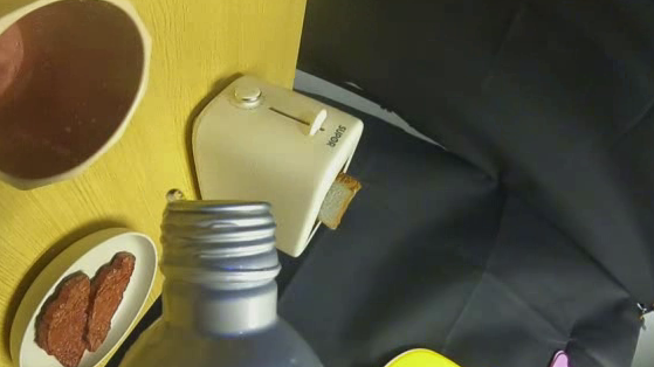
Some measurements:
> Depth check: which is nearer the camera, the surface at (434, 35) or the cream cup at (33, 82)?
a. the cream cup at (33, 82) b. the surface at (434, 35)
a
> Please report the distance between the lens and the surface at (341, 295).
a. 113 centimetres b. 67 centimetres
b
> Tell me how far into the scene the small white plate at (45, 351) sits, measured from the camera.
a. 26 centimetres b. 48 centimetres c. 14 centimetres
a
> What's the z-distance of the cream toaster at (273, 152) from the camera?
a. 21 centimetres b. 12 centimetres c. 38 centimetres d. 66 centimetres
c
> Along the viewing direction, how far away is the surface at (150, 246)?
a. 9 centimetres b. 79 centimetres c. 19 centimetres d. 39 centimetres
d
